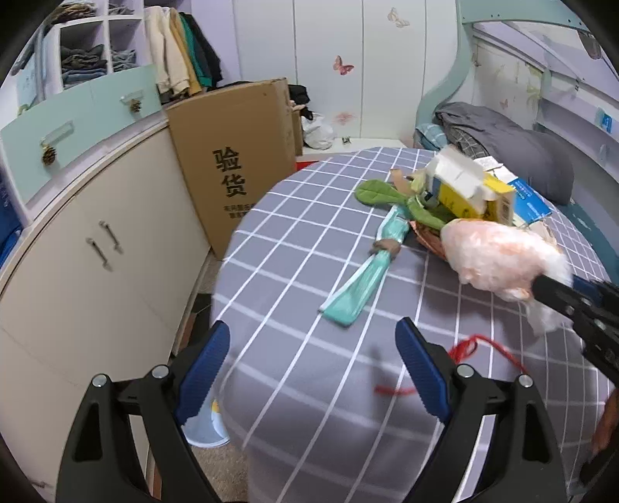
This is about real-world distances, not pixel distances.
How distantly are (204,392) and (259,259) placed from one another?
14.1 centimetres

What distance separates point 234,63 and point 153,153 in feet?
2.705

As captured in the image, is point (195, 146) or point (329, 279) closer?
point (329, 279)

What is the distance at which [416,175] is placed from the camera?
0.297 meters

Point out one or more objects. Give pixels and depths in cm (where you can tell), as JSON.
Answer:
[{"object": "teal wrapper", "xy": [368, 279], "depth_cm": 17.4}, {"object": "pale blue bin", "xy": [204, 425]}, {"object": "red string", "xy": [460, 352]}, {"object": "large cardboard box", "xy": [236, 163], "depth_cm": 82.7}, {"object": "grey pillow", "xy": [533, 154]}]

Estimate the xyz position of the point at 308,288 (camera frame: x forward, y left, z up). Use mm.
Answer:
(181, 2, -23)

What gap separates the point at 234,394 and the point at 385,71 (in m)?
1.600

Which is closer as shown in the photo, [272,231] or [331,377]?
[331,377]

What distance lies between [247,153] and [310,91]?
76.1 centimetres

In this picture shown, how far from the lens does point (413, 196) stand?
228mm

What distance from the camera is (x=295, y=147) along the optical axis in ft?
3.772

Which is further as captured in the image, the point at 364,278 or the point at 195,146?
the point at 195,146

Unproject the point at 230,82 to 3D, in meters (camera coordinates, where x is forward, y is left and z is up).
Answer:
(1.056, 0.476, 1.038)

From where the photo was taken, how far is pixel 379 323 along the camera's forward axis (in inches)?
6.13

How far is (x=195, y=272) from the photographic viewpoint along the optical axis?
1024mm

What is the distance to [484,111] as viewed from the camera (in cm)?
97.3

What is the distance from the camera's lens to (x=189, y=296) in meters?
0.961

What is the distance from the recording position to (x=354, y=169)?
1.069ft
